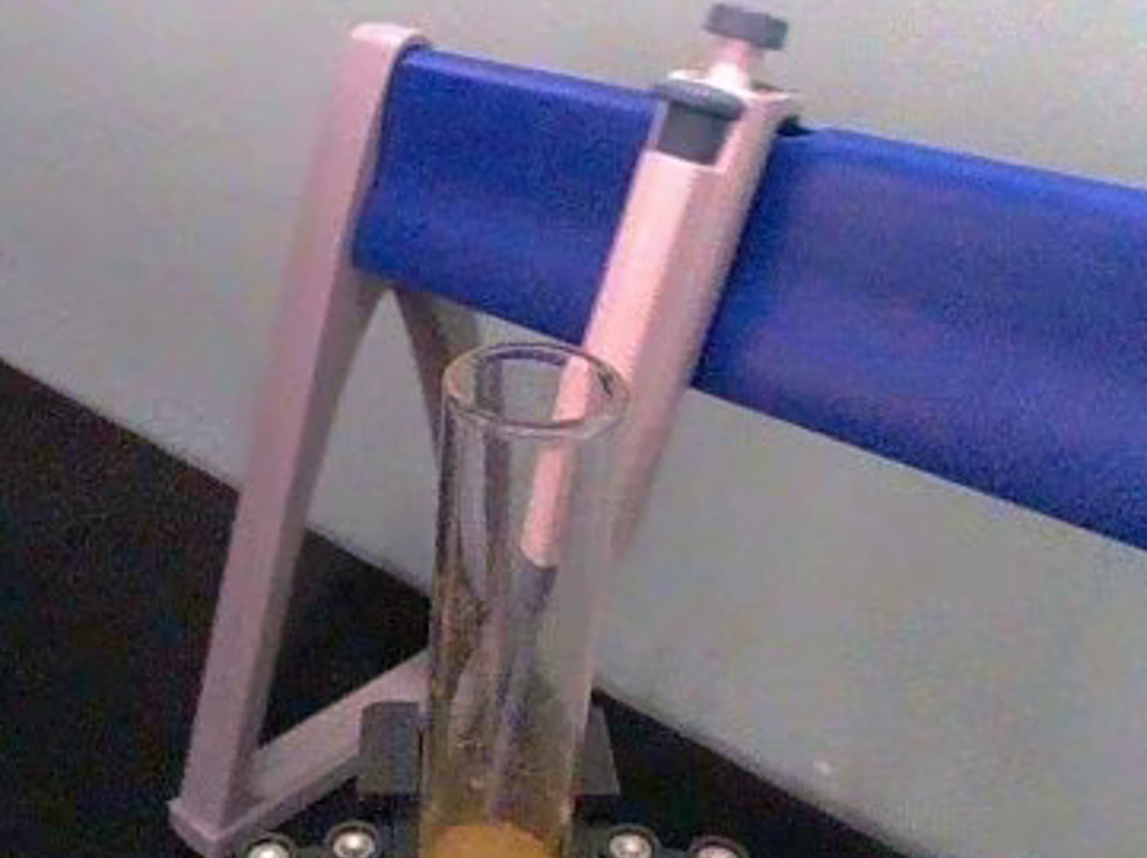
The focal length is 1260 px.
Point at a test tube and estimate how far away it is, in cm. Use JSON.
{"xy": [519, 653], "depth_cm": 11.8}
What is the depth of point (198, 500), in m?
0.651
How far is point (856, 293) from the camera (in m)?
0.280
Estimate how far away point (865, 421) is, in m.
0.280
